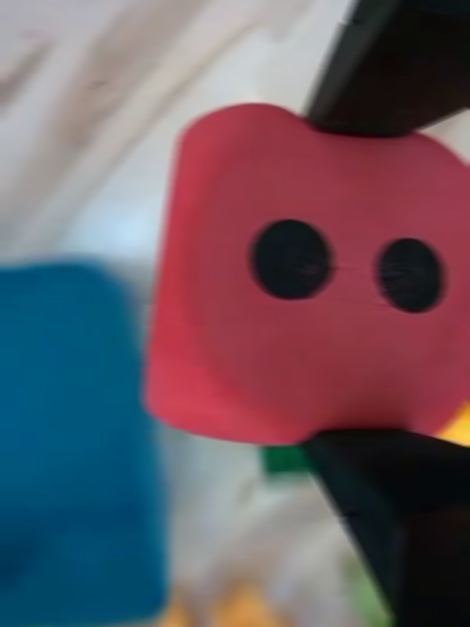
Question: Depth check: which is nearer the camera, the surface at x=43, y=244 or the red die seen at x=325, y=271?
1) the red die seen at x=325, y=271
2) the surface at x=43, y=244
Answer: 1

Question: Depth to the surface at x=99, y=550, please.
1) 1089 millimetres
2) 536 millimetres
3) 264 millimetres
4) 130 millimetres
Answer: 3

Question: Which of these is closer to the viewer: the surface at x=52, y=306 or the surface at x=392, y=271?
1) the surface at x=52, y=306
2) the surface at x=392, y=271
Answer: 2

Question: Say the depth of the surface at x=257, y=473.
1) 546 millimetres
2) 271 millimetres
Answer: 2

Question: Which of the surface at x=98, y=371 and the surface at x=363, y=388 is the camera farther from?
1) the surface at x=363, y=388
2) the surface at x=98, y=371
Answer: 2

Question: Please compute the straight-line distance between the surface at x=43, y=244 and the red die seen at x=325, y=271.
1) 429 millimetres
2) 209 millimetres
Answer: 2

